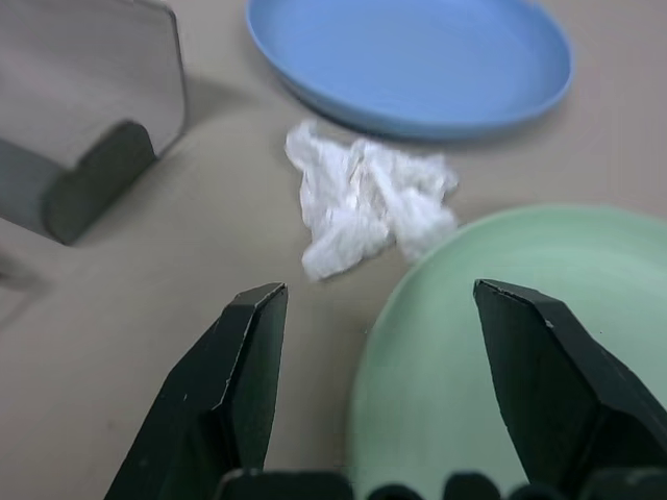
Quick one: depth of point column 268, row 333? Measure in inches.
about 3.2 in

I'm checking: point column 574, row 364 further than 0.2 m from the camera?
no

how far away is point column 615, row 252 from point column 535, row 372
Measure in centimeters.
about 12.4 cm

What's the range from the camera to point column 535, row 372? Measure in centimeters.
about 7.5 cm

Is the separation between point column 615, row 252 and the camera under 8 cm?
no

